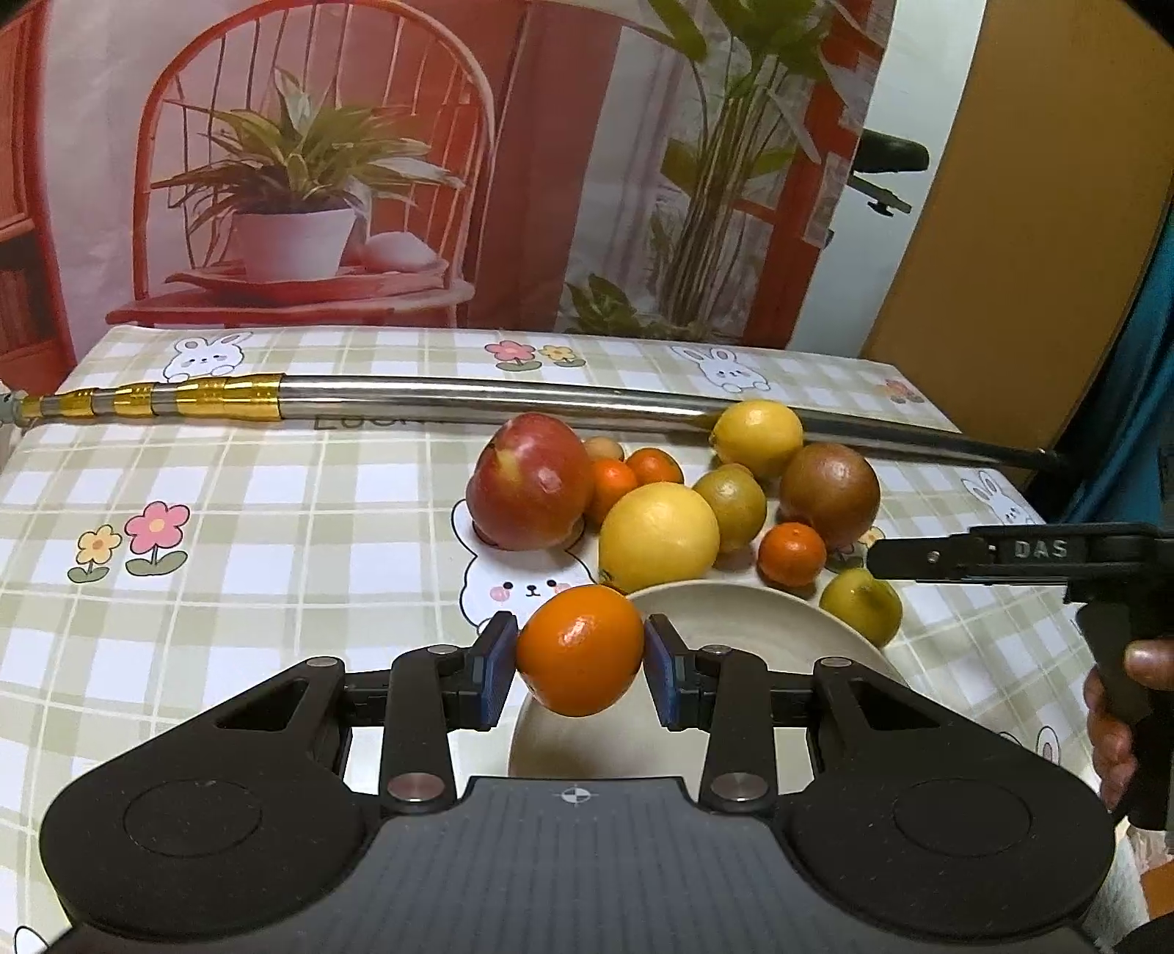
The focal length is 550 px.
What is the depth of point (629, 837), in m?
0.05
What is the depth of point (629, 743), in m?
0.21
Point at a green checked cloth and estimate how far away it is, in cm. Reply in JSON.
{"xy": [173, 564], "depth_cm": 22.0}
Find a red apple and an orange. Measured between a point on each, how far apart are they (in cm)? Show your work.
Red apple: pixel (527, 492), depth ≈ 25.0 cm
Orange: pixel (580, 647), depth ≈ 13.7 cm
Gap across the image ≈ 4.7 cm
Depth gap = 25.0 - 13.7 = 11.3 cm
Distance = sqrt(gap across the image^2 + depth gap^2) = sqrt(4.7^2 + 11.3^2) = 12.2 cm
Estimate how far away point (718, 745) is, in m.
0.07
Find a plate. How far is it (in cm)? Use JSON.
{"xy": [226, 279], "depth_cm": 49.3}
